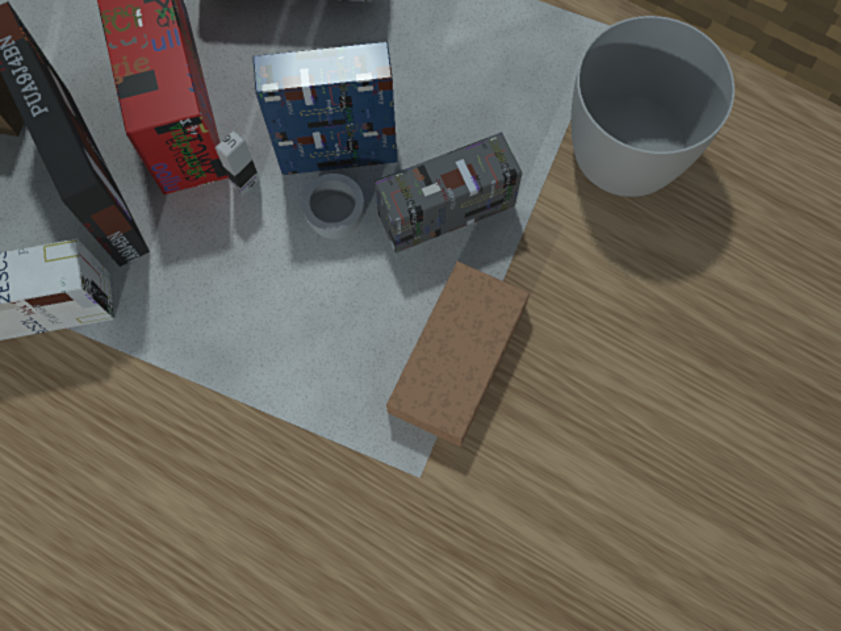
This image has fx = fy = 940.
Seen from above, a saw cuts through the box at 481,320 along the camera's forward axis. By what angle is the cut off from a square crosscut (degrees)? 65
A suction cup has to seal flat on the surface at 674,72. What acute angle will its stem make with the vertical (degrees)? 82
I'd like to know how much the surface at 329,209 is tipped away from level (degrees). 0
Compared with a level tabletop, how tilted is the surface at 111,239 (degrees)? 90
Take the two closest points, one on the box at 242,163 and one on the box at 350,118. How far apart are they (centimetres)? 1.4
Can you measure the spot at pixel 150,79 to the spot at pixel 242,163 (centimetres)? 7.1
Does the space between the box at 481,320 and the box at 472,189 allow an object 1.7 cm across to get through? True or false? True.
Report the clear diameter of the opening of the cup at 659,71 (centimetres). 8.6
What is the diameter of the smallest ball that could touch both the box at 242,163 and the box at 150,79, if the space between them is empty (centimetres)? 0.6
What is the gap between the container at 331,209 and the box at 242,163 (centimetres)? 3.5
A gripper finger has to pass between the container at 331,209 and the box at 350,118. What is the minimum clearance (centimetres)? 1.2
